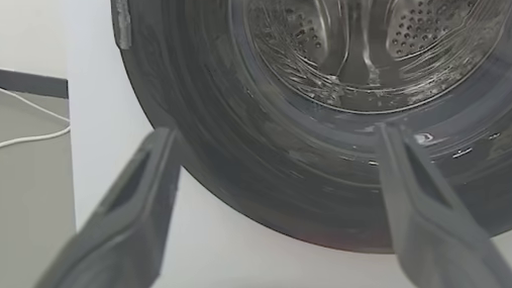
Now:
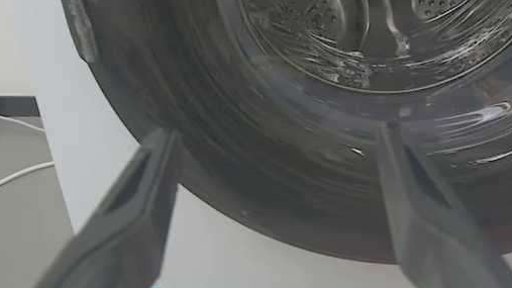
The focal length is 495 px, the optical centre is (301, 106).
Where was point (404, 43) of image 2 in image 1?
[374, 74]
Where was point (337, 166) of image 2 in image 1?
[303, 162]
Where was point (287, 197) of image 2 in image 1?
[259, 182]
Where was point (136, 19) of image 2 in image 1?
[166, 24]
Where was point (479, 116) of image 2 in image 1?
[420, 140]
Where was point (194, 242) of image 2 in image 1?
[175, 212]
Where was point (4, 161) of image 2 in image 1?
out of view
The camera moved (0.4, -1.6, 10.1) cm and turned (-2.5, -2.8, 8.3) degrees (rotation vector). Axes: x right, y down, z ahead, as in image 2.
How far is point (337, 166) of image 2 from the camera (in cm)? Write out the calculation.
Same point in image 1: (303, 162)
Lens distortion: small
Corrected for the turn = (303, 162) rotated by (2.5, 2.8, -8.3) degrees = (334, 138)
Disparity in y = 138 - 166 = -28 px
Pixels from centre = 138 - 106 = 32 px
Depth = (focal length × move down - pixels from centre × move ahead) / disparity = (495 × (-1.6) - 32 × 10.1) / (-28) = (-792 - 323.2) / (-28) = -1115.2 / (-28) = 39.8 cm
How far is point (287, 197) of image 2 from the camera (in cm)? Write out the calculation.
Same point in image 1: (259, 182)
Lens distortion: small
Corrected for the turn = (259, 182) rotated by (2.5, 2.8, -8.3) degrees = (293, 163)
Disparity in y = 163 - 197 = -34 px
Pixels from centre = 163 - 106 = 57 px
Depth = (focal length × move down - pixels from centre × move ahead) / disparity = (495 × (-1.6) - 57 × 10.1) / (-34) = (-792 - 575.7) / (-34) = -1367.7 / (-34) = 40.2 cm
